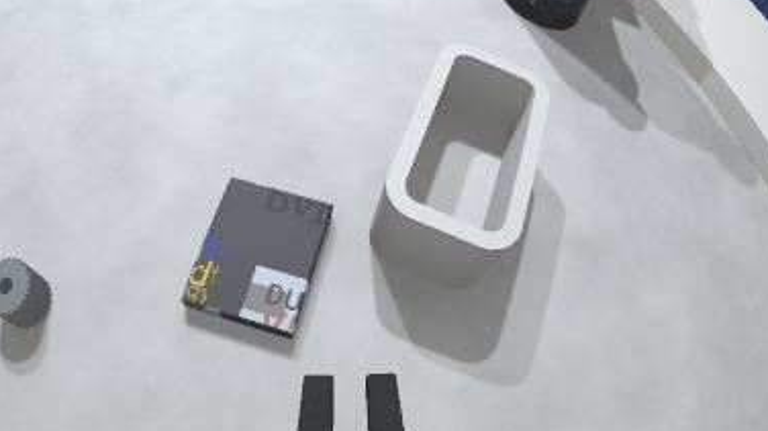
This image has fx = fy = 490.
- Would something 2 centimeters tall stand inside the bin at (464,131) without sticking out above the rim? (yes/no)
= yes
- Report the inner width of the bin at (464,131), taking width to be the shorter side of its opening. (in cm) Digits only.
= 4
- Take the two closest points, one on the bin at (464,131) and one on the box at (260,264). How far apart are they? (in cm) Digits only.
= 2
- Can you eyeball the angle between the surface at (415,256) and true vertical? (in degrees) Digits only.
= 0
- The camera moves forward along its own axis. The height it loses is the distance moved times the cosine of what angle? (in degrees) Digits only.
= 29
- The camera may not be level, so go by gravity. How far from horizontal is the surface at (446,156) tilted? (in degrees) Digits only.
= 0
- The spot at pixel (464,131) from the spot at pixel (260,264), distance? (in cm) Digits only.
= 13
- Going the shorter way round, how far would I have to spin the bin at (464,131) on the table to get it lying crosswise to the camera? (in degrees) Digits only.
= 70
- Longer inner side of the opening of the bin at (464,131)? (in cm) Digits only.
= 9
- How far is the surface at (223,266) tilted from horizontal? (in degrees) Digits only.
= 0
